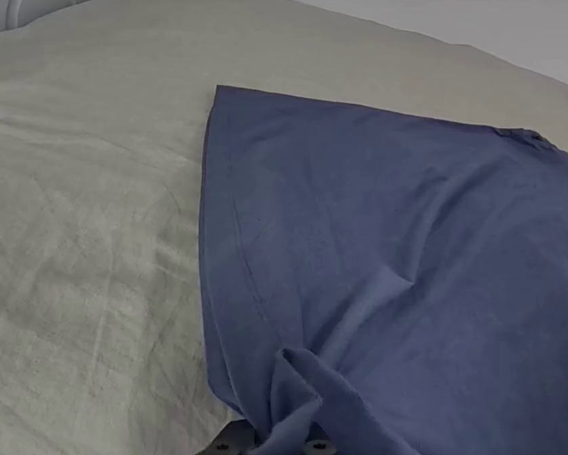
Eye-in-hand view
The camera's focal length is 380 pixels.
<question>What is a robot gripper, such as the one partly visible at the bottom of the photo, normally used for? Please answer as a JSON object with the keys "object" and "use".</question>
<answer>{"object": "robot gripper", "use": "grasping and holding items"}</answer>
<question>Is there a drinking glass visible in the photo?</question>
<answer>No, there is not.</answer>
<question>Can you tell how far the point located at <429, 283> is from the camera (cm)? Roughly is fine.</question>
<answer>roughly 27 centimetres</answer>
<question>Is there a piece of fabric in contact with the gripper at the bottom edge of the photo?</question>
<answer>Yes, there is.</answer>
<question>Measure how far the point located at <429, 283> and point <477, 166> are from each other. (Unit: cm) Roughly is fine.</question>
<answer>roughly 20 centimetres</answer>
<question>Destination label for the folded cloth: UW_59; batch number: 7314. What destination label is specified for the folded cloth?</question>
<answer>The destination label specified for the folded cloth is UW_59.</answer>
